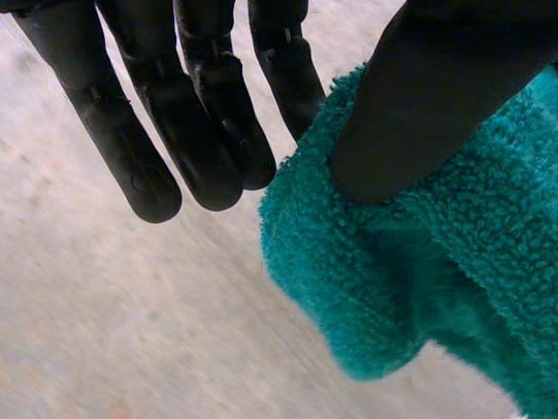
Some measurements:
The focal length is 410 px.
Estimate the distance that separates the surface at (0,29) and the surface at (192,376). 782 mm
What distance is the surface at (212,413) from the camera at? 576 mm
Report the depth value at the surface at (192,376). 593 mm
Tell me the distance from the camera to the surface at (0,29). 800 mm
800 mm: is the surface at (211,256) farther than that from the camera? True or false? false
